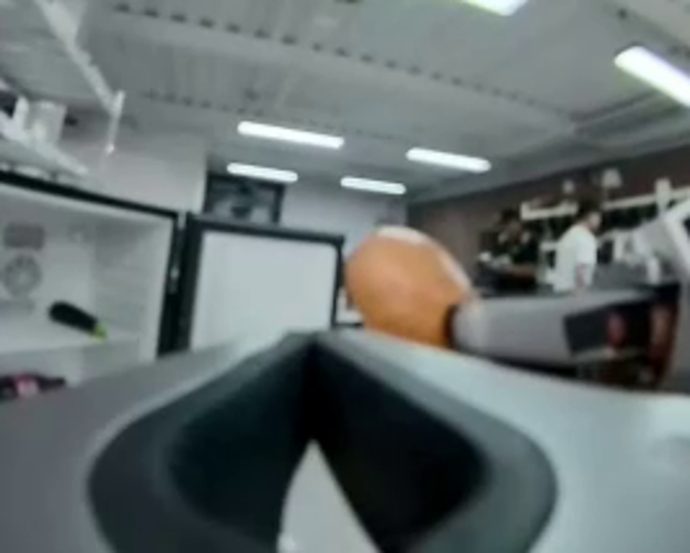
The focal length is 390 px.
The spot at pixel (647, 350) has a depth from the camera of 18.1 centimeters.
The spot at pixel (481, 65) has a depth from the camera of 296.8 centimeters.
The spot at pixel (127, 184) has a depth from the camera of 450.1 centimeters.
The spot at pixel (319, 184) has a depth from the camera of 502.6 centimeters.
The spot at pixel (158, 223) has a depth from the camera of 72.0 centimeters.
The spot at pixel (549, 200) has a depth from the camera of 471.1 centimeters.
